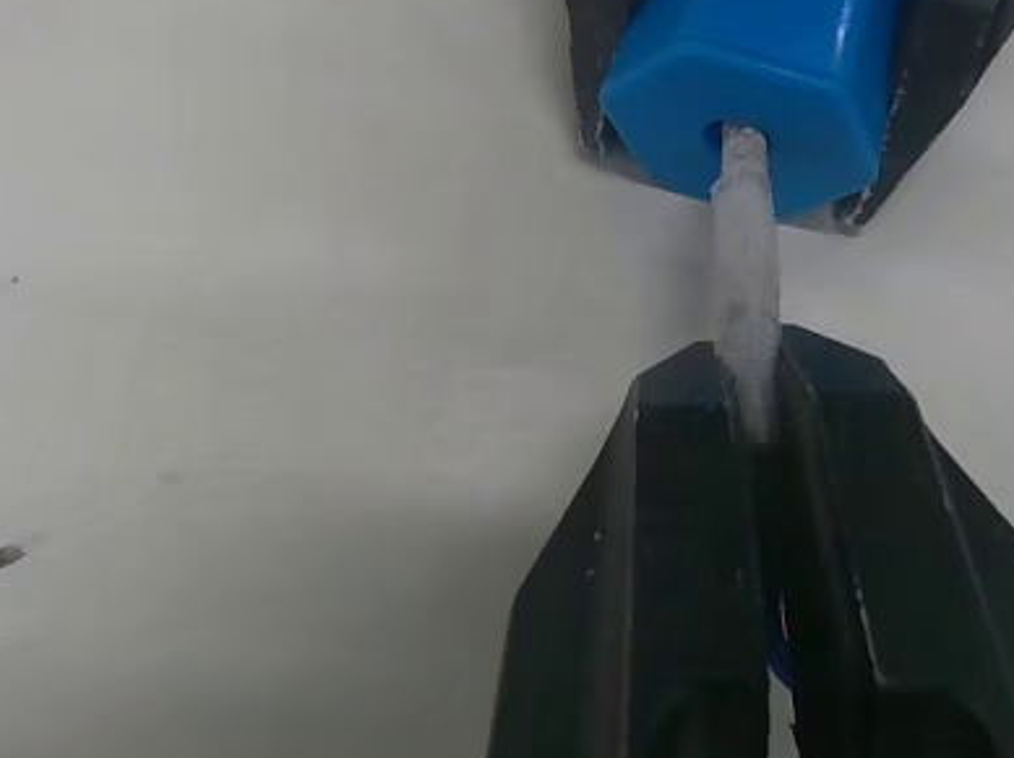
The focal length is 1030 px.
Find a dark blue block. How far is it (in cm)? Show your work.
Location: (762, 45)
Edges: (641, 4), (892, 65)
Span in pixels = sqrt((892 - 641)^2 + (65 - 4)^2) = 258 px
Physical span ≈ 2.8 cm
Distance = focal length * physical span / span in pixels = 1030 * 2.8 / 258 = 11.2 cm
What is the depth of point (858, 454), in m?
0.071
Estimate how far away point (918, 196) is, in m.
0.127
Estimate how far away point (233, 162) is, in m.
0.121
